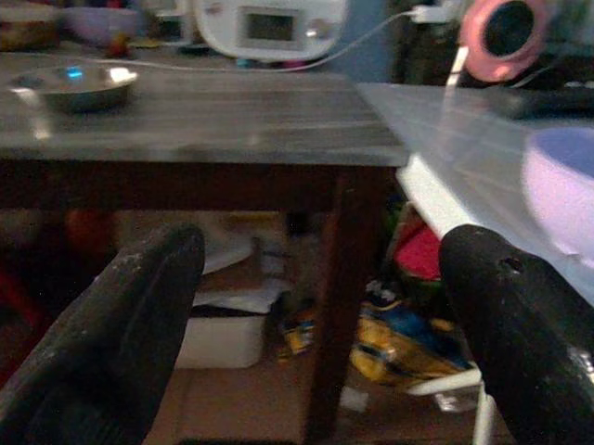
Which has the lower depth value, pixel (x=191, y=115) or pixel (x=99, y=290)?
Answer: pixel (x=99, y=290)
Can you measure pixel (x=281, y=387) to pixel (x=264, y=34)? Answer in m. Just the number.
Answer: 0.775
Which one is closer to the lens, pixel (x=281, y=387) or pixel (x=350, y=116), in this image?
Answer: pixel (x=350, y=116)
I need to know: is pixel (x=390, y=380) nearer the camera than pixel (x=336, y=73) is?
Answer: No.
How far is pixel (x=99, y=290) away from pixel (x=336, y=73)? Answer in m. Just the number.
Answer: 0.736
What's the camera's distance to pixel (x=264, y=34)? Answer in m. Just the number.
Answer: 0.706
